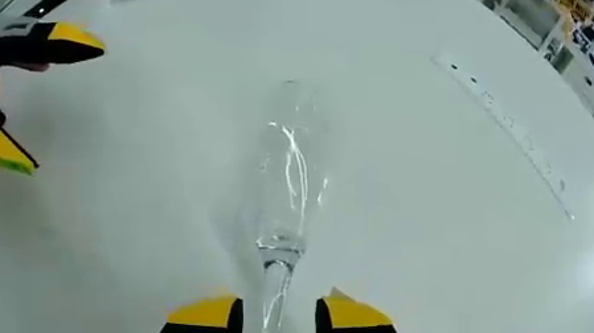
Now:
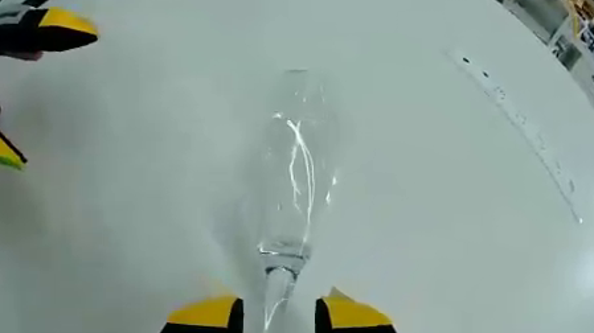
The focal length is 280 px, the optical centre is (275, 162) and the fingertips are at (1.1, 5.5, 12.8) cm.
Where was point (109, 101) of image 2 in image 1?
[113, 110]
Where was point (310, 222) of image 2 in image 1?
[304, 216]
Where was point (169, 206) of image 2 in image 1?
[172, 210]
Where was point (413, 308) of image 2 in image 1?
[411, 310]
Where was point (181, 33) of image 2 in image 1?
[181, 46]
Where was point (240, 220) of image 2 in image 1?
[240, 225]
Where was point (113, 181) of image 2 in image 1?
[118, 186]
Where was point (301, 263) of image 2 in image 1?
[296, 257]
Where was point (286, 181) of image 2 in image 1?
[282, 184]
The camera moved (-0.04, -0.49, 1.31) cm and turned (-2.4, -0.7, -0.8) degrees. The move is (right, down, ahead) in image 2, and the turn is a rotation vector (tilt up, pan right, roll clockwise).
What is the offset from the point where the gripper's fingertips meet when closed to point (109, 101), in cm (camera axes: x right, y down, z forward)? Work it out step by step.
Same point in image 1: (113, 110)
Lens distortion: too large to triangulate
Depth ~ 20.9 cm
Right of the camera ~ -14.5 cm
Down from the camera ~ -5.4 cm
From the fingertips = (right, down, depth) - fingertips = (-14.5, -5.4, 20.9) - (1.1, 5.5, 12.8) = (-15.6, -10.9, 8.1) cm
Between the fingers? no
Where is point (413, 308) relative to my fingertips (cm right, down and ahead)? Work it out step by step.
Same point in image 1: (411, 310)
Lens distortion: too large to triangulate
Depth ~ 15.2 cm
Right of the camera ~ 9.2 cm
Down from the camera ~ 9.7 cm
From the fingertips = (right, down, depth) - fingertips = (9.2, 9.7, 15.2) - (1.1, 5.5, 12.8) = (8.1, 4.2, 2.4) cm
Between the fingers? no
